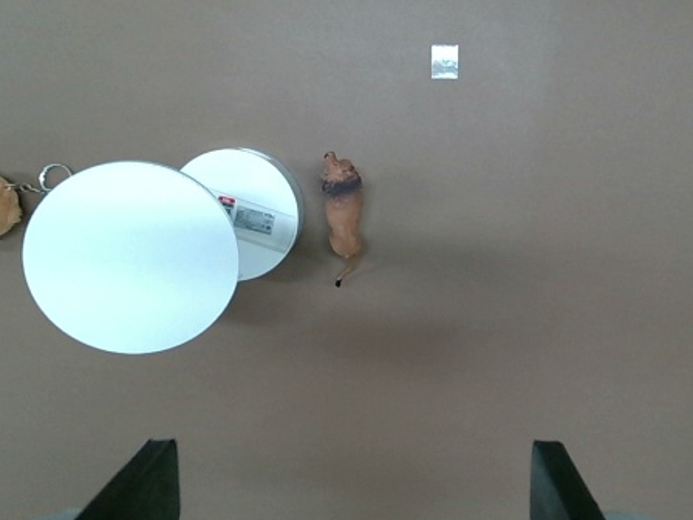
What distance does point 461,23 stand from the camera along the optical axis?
518 millimetres

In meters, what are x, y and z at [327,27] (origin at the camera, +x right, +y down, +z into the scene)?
(-0.017, -0.207, 0.526)

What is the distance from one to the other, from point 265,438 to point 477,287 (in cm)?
26.1

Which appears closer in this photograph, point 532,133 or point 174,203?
point 174,203

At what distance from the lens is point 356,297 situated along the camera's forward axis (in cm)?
58.1

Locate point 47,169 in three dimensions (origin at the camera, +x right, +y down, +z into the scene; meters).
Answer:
(-0.274, -0.084, 0.568)

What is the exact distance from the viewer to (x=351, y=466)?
620 millimetres

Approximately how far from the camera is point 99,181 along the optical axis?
13.47 inches

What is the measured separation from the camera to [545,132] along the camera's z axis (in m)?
0.535

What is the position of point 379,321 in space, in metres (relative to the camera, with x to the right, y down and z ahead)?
(0.033, 0.059, 0.585)

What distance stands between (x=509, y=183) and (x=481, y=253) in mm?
71

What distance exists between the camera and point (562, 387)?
58.9 centimetres

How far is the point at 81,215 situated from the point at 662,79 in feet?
1.610

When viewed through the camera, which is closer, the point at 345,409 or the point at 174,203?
the point at 174,203

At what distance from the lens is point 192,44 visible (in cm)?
53.6

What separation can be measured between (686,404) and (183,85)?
1.898 ft

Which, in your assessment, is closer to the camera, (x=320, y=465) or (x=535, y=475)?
(x=535, y=475)

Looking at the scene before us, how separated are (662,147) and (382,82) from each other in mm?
268

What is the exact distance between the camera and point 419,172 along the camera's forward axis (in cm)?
55.1

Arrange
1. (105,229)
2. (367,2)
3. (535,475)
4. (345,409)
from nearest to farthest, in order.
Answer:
(535,475), (105,229), (367,2), (345,409)

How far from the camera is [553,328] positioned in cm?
57.7

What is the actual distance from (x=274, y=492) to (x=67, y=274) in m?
0.370

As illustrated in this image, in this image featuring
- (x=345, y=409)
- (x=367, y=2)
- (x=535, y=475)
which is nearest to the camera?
(x=535, y=475)
